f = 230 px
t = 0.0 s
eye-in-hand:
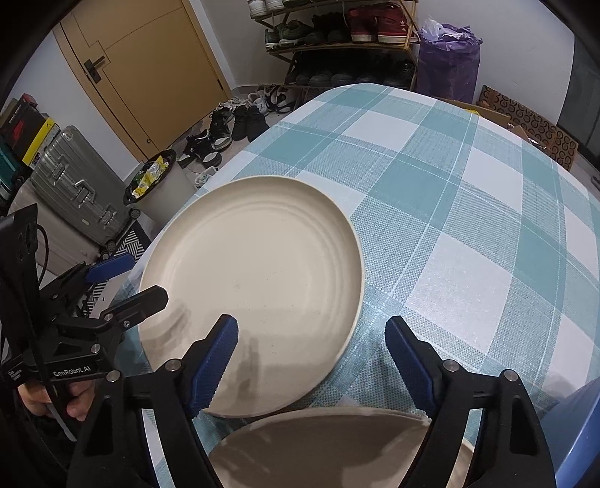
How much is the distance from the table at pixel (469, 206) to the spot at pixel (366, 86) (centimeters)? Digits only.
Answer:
29.9
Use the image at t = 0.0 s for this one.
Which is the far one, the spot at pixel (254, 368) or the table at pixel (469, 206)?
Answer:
table at pixel (469, 206)
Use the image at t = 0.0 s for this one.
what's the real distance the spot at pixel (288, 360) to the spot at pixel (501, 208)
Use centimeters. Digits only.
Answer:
23.5
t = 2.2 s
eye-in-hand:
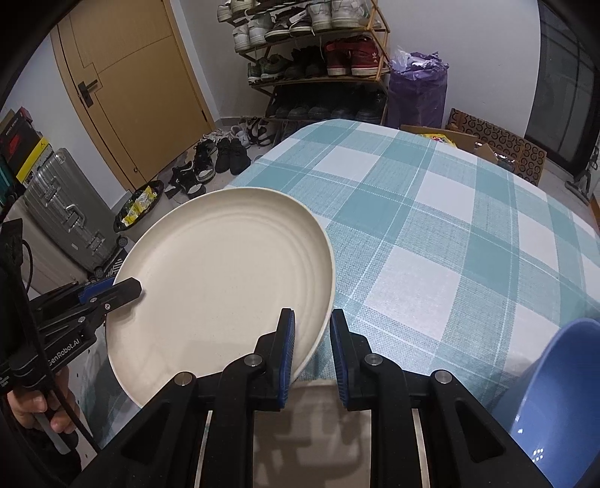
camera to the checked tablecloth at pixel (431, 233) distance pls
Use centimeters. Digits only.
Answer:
22.3
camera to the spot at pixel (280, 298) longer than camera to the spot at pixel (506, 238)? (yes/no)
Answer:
No.
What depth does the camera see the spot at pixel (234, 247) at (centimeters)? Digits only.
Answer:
18.5
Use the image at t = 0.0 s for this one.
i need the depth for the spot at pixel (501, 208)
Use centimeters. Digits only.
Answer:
16.4
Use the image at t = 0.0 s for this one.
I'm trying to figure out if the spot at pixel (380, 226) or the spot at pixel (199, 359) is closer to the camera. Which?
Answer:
spot at pixel (199, 359)
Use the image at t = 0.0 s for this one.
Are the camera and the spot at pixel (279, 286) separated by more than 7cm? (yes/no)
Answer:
Yes.
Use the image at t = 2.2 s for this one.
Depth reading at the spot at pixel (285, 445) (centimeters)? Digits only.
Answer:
12.8
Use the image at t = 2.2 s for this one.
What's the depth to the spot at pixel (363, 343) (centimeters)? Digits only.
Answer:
8.8
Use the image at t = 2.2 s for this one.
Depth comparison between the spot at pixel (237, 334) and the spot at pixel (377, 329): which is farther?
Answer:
spot at pixel (377, 329)
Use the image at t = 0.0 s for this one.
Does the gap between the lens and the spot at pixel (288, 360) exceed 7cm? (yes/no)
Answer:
Yes.
